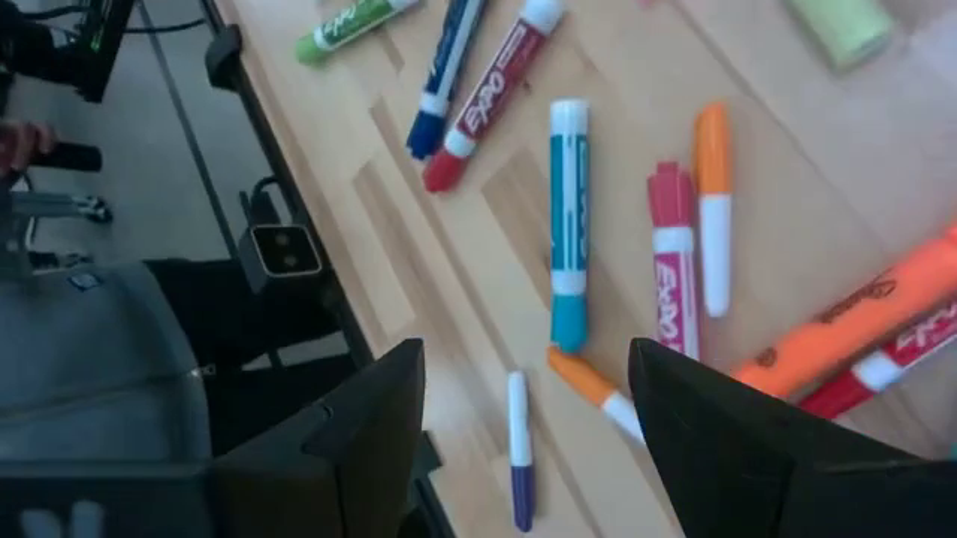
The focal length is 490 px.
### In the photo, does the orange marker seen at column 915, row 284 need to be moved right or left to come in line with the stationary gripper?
left

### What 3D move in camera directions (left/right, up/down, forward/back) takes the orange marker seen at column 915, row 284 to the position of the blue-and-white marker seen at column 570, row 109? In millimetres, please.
left 102 mm, then up 80 mm, then forward 68 mm

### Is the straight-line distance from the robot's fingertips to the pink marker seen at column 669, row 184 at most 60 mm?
no

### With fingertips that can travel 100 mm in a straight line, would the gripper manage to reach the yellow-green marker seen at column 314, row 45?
no

